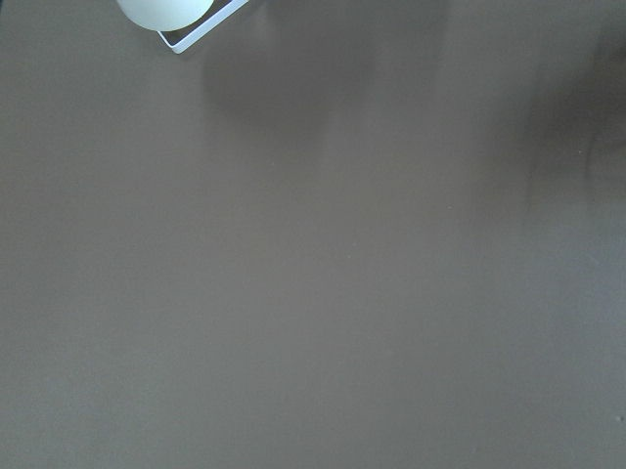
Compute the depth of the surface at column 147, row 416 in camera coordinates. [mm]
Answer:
It's roughly 400 mm from the lens.
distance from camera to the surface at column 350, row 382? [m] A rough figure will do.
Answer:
Its depth is about 0.39 m.
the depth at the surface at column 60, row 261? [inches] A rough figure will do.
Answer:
Estimated at 16 in.
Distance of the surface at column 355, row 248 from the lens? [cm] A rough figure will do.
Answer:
About 39 cm from the camera.
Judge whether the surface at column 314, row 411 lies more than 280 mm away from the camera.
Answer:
Yes.
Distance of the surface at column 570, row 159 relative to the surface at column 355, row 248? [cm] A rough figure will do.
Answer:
Straight line: 19 cm.
